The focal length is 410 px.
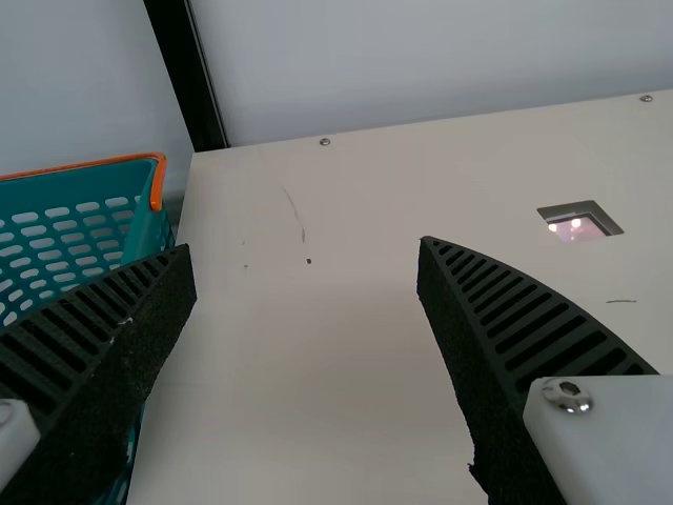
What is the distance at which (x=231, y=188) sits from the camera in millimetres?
467

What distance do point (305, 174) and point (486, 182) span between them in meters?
0.20

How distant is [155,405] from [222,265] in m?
0.14

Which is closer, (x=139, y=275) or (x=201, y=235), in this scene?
(x=139, y=275)

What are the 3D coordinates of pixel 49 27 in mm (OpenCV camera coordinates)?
(-319, -242, 452)

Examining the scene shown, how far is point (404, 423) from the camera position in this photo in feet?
0.91

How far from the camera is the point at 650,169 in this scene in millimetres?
451

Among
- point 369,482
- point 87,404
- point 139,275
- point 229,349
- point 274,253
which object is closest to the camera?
point 87,404

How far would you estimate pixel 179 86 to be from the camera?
1.589 ft

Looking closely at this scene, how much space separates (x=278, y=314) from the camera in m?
0.35

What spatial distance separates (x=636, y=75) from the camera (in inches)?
23.40

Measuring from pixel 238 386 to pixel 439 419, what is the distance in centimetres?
14.5

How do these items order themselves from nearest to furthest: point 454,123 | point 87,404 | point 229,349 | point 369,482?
1. point 87,404
2. point 369,482
3. point 229,349
4. point 454,123

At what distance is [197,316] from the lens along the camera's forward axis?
347 millimetres

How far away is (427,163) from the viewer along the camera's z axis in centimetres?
48.2

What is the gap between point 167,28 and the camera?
0.44 meters

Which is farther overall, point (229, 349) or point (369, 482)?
point (229, 349)

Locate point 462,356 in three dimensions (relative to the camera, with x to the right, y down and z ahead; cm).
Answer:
(3.0, 2.7, 9.9)

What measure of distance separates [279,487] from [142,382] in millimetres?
192

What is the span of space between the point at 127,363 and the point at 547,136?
0.54 m

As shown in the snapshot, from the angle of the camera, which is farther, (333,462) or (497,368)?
(333,462)

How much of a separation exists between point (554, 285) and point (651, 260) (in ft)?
0.32

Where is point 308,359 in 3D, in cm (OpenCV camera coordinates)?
(-2.2, 8.7, 31.5)
